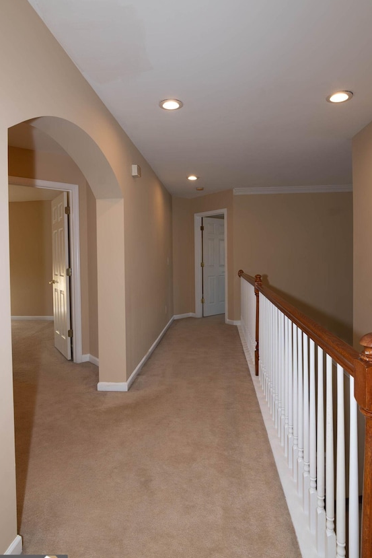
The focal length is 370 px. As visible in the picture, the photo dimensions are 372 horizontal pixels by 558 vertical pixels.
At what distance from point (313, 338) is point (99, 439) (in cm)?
174

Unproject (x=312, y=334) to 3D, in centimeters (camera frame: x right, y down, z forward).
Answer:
(48, 21, 140)

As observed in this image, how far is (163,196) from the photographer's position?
5.79m

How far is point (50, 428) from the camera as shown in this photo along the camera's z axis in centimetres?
268

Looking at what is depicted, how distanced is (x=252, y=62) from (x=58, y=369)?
3495 millimetres

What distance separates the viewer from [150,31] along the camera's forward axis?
1.83m

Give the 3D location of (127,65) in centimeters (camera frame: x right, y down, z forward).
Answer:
(-35, -128, 215)

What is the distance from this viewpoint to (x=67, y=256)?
4.26 metres

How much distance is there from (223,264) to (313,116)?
4.83 meters

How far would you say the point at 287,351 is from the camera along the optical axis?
202 cm

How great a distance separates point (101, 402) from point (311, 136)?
10.4 ft

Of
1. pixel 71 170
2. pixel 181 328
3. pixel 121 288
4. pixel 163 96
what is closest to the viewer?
pixel 163 96

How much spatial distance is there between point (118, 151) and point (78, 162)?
1.43ft

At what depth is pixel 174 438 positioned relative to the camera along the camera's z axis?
251 cm

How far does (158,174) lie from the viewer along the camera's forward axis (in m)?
5.12

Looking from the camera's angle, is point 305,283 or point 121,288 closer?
point 121,288

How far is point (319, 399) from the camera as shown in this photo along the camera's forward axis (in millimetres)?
1337

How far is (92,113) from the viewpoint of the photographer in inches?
96.1

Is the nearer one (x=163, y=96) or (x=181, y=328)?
(x=163, y=96)

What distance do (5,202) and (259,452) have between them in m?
2.02

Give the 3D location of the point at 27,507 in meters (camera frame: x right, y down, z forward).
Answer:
(-0.78, 1.12, 1.86)

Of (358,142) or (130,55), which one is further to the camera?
(358,142)

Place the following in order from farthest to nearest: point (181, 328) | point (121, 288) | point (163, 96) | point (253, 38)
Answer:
point (181, 328)
point (121, 288)
point (163, 96)
point (253, 38)
